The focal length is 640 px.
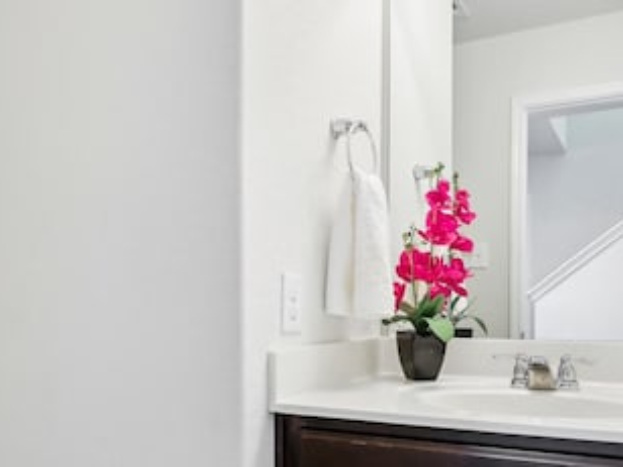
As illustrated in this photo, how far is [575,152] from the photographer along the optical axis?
167 cm

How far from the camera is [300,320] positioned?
1.41m

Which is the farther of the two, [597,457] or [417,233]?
[417,233]

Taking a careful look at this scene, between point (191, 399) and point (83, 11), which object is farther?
point (83, 11)

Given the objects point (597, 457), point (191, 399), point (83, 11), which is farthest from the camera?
point (83, 11)

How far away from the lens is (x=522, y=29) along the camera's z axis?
1.78m

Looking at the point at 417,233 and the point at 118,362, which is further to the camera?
the point at 417,233

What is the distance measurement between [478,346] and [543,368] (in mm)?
248

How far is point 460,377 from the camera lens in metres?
1.71

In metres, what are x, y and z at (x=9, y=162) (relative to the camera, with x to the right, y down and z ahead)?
(-0.73, -0.16, 1.60)

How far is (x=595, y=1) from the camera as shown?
1.69 meters

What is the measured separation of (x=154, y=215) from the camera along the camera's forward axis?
4.41 feet

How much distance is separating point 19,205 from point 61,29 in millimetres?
420

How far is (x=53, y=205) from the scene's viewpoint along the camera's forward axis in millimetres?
1508

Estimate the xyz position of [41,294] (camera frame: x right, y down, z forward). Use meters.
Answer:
(-0.63, 0.15, 1.51)

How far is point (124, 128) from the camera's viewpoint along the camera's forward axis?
1409mm

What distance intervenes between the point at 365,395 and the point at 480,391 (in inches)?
12.2

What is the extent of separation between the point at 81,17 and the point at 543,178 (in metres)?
1.20

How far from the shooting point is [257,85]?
1.31m

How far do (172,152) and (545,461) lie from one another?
3.02ft

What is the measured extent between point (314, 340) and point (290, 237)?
26 centimetres

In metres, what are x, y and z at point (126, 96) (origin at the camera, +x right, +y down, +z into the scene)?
(-0.39, -0.29, 1.42)

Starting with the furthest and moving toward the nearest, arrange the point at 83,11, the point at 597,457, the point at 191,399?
the point at 83,11, the point at 191,399, the point at 597,457
